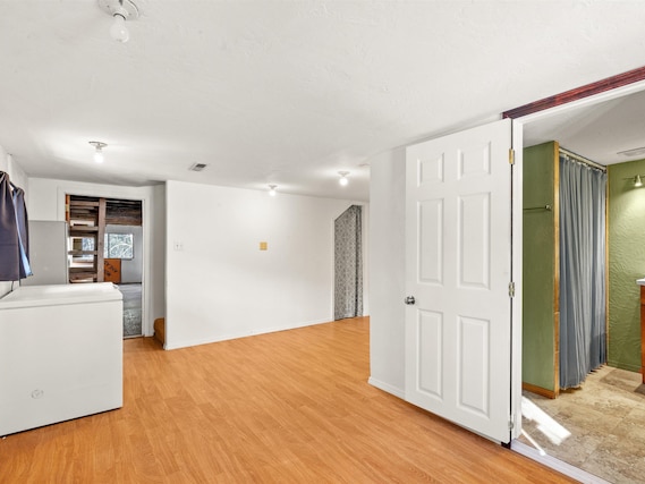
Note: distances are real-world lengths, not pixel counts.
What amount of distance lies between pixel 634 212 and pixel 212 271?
17.6 feet

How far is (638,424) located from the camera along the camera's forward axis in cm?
245

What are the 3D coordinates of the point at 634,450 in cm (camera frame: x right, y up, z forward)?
(205, -137, 213)

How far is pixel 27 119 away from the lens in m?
2.55

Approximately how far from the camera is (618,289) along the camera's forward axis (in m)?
3.61

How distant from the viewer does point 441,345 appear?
2.54m

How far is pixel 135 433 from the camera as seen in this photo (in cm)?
259

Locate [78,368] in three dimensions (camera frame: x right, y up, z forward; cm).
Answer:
(-202, -105, 288)

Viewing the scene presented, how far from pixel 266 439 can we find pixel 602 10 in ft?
9.84

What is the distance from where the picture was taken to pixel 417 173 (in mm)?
2736

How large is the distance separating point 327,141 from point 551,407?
2.99m

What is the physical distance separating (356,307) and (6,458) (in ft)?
17.7

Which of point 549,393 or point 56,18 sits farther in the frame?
point 549,393

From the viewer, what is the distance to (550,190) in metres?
2.99

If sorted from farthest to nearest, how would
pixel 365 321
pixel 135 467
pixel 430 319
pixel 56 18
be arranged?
pixel 365 321 → pixel 430 319 → pixel 135 467 → pixel 56 18

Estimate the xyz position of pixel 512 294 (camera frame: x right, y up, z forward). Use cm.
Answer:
(125, -34, 217)

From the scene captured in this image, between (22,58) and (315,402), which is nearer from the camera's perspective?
(22,58)

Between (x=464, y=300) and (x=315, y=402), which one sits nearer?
(x=464, y=300)

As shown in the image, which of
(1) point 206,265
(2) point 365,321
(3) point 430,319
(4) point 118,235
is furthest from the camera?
(4) point 118,235

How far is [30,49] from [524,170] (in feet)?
12.0

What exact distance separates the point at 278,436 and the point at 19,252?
100 inches

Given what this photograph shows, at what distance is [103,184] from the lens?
5195 millimetres

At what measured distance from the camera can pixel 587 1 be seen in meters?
1.23
